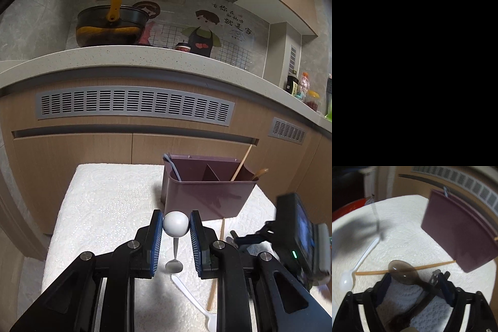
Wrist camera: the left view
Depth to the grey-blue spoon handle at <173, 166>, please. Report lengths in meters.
0.285 meters
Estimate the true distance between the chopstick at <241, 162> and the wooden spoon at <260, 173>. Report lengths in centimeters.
6.6 centimeters
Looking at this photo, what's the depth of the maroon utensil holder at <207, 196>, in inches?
10.4 inches
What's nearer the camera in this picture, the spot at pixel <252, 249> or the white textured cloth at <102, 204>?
The spot at pixel <252, 249>
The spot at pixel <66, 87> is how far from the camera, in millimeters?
315 millimeters
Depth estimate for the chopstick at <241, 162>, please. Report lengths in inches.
12.9 inches
